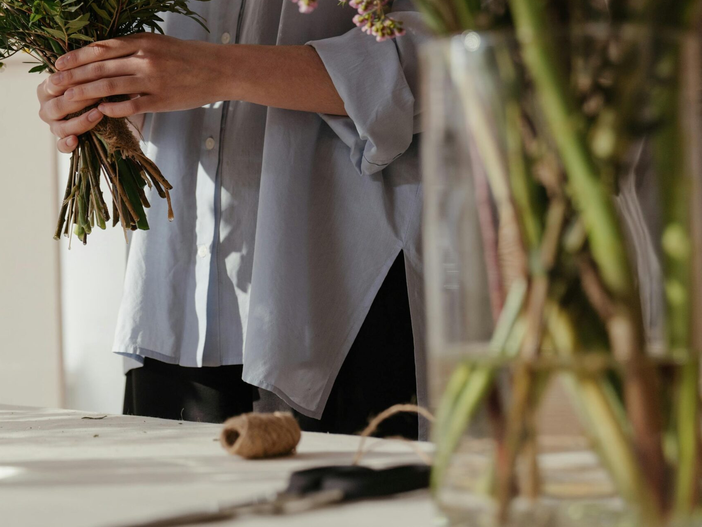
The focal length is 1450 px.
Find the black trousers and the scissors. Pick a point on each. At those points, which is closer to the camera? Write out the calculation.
Black trousers: pixel (347, 396), depth ~ 163.8 cm
Scissors: pixel (314, 493), depth ~ 103.0 cm
Depths: 103.0 < 163.8
Closer to the camera: scissors
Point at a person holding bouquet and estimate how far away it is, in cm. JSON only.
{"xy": [261, 188], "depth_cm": 165.9}
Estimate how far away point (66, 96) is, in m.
1.602
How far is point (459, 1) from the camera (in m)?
0.946
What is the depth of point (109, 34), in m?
1.607
